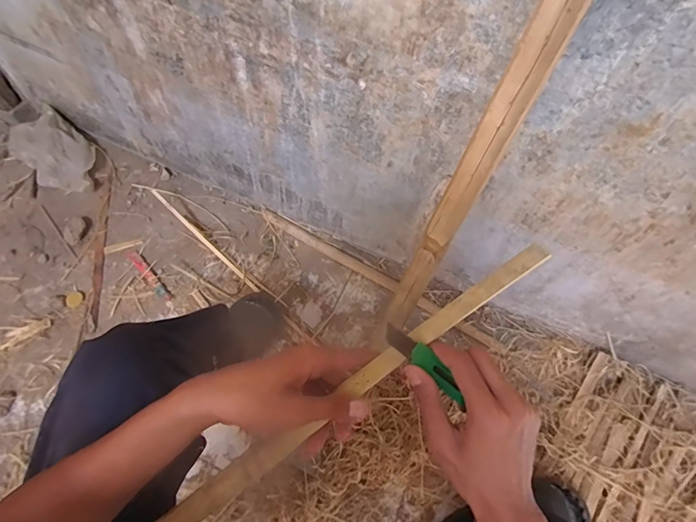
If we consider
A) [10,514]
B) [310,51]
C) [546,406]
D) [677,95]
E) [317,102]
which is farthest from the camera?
[546,406]

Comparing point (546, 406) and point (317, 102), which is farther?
point (546, 406)

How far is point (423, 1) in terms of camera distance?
0.51 meters

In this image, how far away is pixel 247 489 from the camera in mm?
844

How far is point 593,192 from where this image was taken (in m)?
0.65

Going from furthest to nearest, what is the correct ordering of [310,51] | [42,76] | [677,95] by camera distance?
[42,76] > [310,51] > [677,95]

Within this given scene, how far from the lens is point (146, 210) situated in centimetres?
110.8

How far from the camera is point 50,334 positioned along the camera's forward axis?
94.7 cm

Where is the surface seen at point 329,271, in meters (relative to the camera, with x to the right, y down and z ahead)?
(-0.050, 0.023, 1.066)

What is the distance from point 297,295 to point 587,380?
2.238 ft

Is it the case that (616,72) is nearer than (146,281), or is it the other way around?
(616,72)

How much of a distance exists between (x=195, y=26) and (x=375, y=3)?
0.34 metres

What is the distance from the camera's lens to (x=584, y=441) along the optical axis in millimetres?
895

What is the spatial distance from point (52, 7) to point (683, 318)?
1347 mm

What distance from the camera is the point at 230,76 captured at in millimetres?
758

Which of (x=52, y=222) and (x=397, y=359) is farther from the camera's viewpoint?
(x=52, y=222)

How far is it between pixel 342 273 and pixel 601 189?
59.7 centimetres

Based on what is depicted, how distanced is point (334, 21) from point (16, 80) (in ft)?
3.42

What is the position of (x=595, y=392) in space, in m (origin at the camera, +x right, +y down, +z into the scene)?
(0.539, 0.285, 0.953)

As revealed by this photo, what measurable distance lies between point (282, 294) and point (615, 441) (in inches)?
30.60

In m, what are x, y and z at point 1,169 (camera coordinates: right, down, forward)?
(-0.954, -0.253, 1.115)

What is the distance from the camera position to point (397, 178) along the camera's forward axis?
2.644 ft

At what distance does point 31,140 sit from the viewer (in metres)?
1.08
